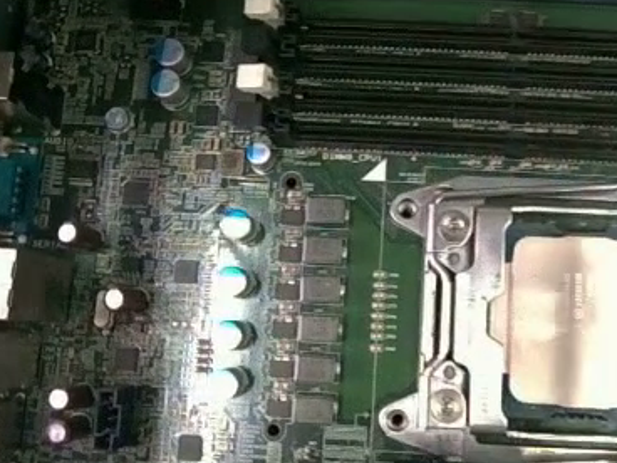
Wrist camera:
- What distance is the cpu at [584, 329] from the camera at?
- 0.164 metres.
- Please report the distance between the lens and the green motherboard at [361, 42].
- 0.189 metres.
- What's the camera's distance to the spot at pixel [62, 173]?
- 0.198 metres.
